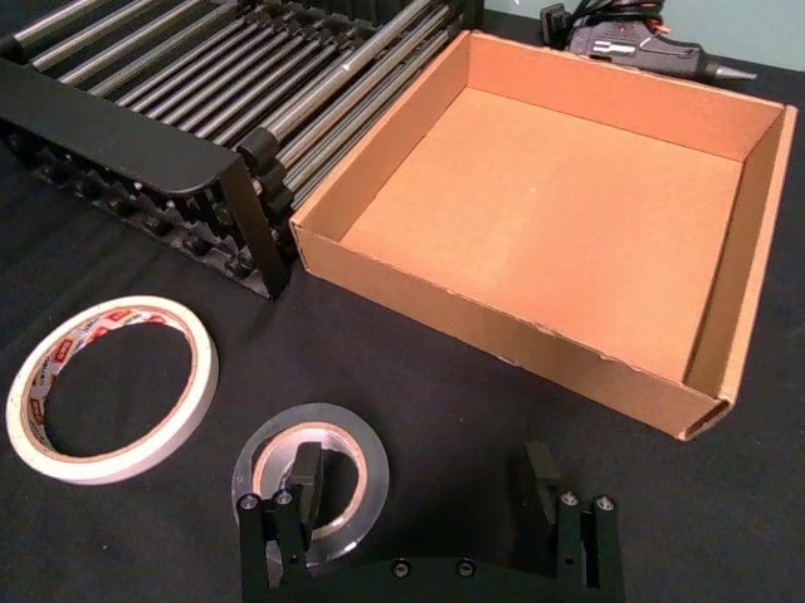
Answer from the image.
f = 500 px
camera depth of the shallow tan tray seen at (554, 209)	287 millimeters
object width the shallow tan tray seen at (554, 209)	202 millimeters
